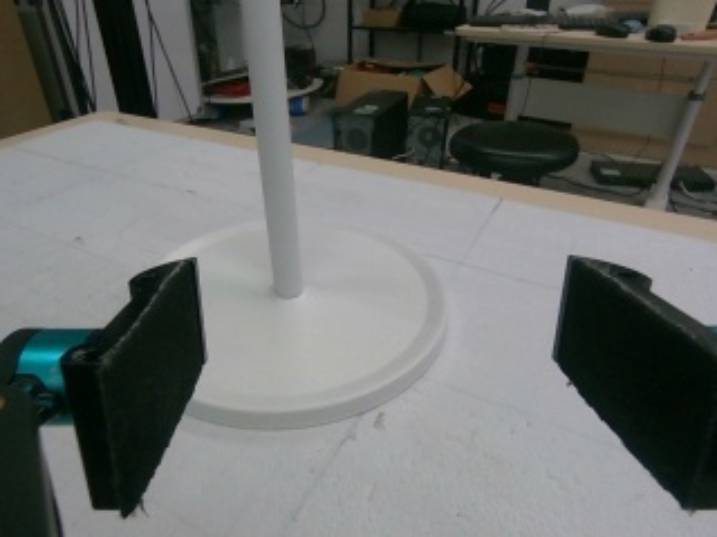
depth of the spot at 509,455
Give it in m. ~0.232 m
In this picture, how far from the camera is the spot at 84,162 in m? ~0.551 m
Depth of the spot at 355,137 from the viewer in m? ~1.726 m
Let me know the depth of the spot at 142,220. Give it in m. ~0.425 m
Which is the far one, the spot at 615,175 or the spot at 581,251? The spot at 615,175
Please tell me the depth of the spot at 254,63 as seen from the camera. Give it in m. ~0.237 m
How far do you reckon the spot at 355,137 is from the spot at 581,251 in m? ~1.423 m
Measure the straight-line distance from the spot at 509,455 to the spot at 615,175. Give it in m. ~2.049 m
